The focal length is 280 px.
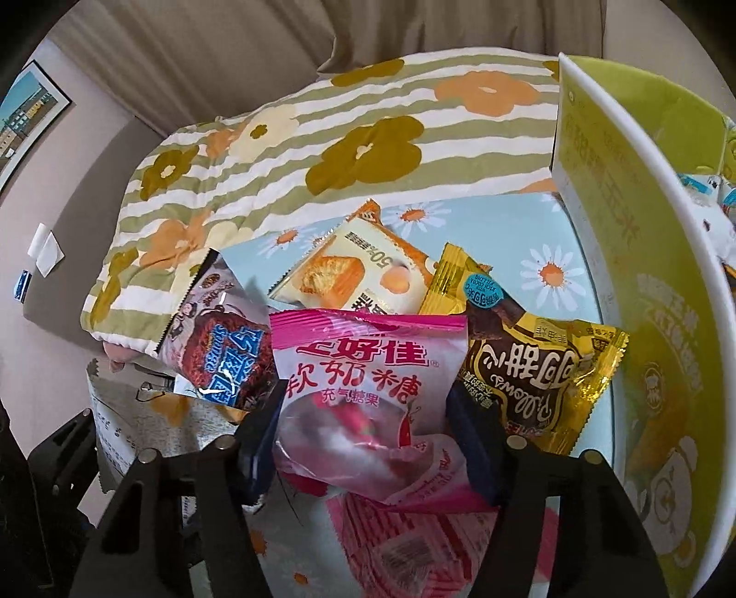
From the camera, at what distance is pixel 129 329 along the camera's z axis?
21.34 inches

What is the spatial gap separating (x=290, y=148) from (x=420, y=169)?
0.406 meters

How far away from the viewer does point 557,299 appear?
0.161 meters

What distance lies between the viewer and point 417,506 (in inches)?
3.63

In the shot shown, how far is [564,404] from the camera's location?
0.351 feet

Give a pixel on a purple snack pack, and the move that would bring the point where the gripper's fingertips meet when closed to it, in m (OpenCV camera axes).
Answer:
(215,340), offset (-0.107, -0.018, 0.047)

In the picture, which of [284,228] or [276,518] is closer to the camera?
[276,518]

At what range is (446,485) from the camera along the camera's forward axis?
0.090m

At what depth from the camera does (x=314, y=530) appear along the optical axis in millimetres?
158

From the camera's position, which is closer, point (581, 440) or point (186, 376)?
point (581, 440)

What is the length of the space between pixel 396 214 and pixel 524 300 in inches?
5.34

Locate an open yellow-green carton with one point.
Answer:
(644,285)

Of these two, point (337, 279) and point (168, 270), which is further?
point (168, 270)

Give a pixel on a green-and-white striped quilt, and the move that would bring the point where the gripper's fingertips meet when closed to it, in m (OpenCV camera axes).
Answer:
(321, 137), offset (-0.125, -0.508, 0.510)

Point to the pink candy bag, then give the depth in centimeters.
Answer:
(368,405), 9.6 centimeters

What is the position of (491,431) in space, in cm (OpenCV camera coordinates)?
(3.8, 3.7, 7.7)

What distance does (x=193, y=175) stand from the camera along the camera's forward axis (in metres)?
0.780

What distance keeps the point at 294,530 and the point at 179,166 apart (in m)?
1.188

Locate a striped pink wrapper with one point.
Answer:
(414,547)

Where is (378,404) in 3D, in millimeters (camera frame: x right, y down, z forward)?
(4, 31, 96)

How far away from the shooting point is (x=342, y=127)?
2.060 feet

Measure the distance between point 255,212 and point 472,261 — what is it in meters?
0.598
